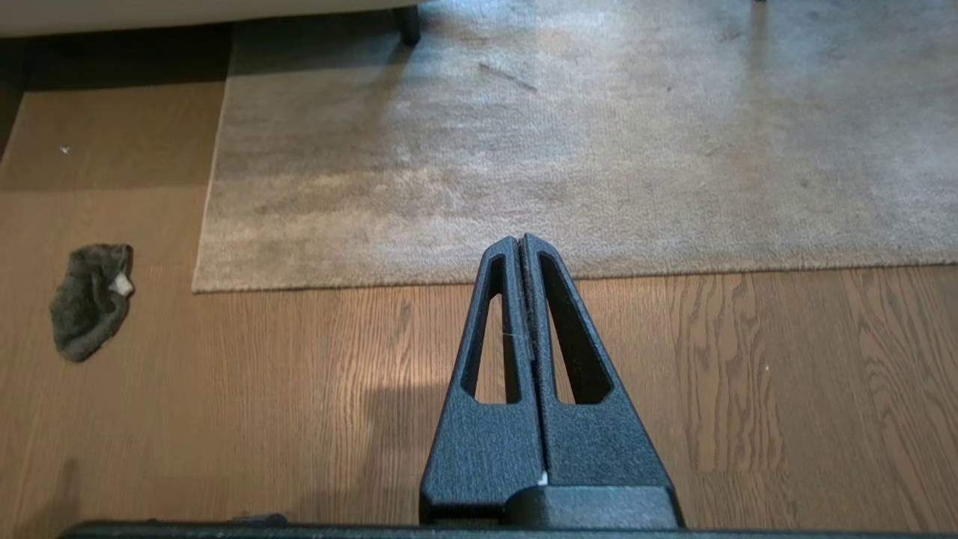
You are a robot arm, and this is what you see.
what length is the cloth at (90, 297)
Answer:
Maybe 0.190 m.
